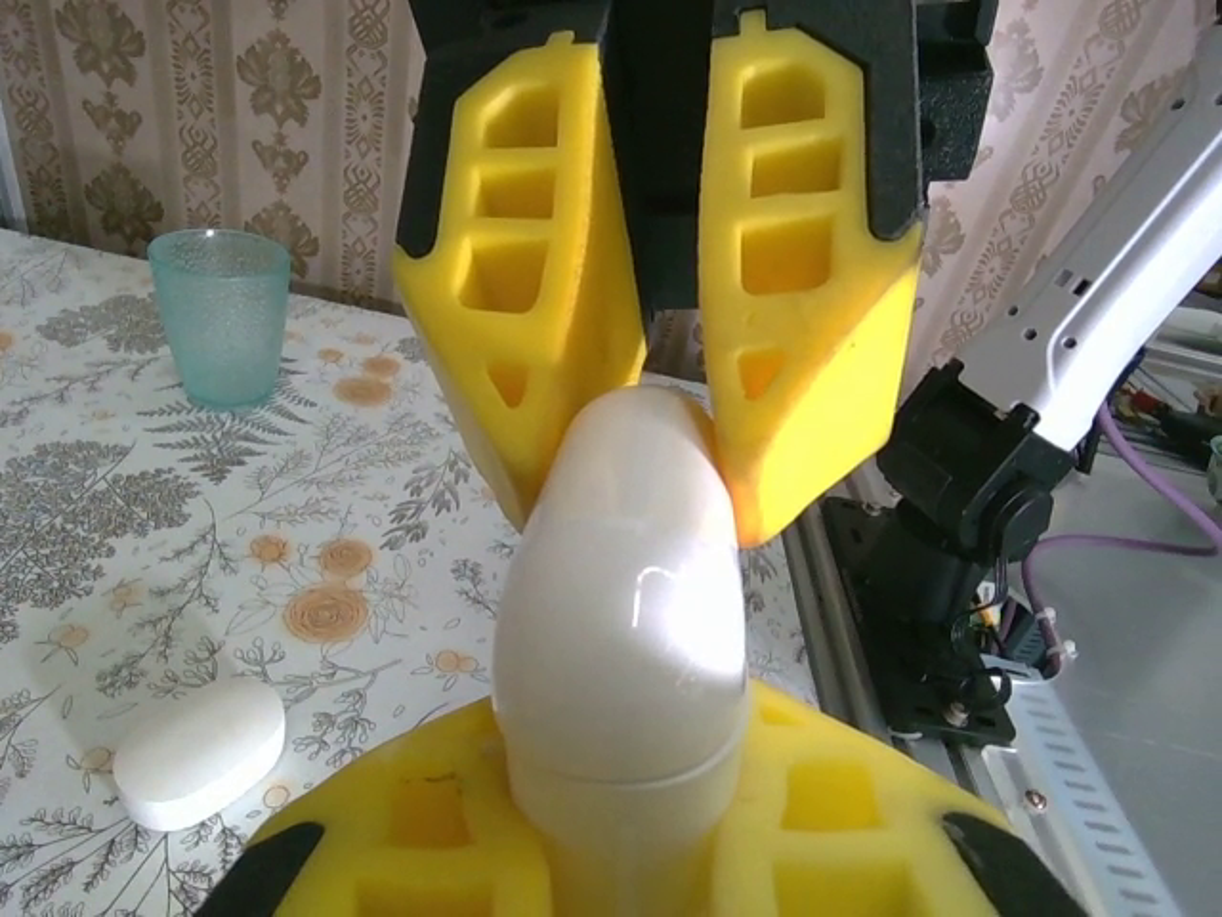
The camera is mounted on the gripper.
Input: To spot the teal cup near the beginning of an edge-to-edge sweep of the photo, should the sweep begin at the right or left edge?
Output: Left
Input: If this photo were mirrored left to right, would the teal cup end up on the right half?
Output: Yes
